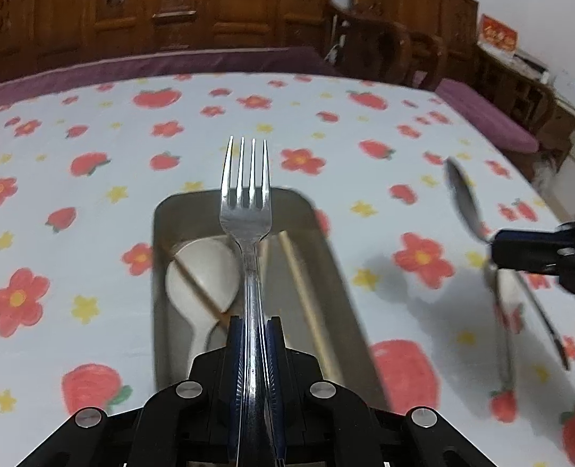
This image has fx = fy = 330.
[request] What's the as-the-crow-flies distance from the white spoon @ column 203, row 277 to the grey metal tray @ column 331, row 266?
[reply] Roughly 92 mm.
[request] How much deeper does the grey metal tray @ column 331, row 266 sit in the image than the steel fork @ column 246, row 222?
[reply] That's about 65 mm.
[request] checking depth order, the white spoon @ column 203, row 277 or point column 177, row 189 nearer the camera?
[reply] Closer: the white spoon @ column 203, row 277
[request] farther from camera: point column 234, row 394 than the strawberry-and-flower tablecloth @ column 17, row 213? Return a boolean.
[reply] False
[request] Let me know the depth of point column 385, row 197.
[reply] Estimated at 370 mm.
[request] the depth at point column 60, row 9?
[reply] Close to 777 mm.
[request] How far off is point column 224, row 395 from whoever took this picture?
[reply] Around 77 mm.
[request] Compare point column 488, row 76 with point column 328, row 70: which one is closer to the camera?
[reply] Point column 328, row 70 is nearer.
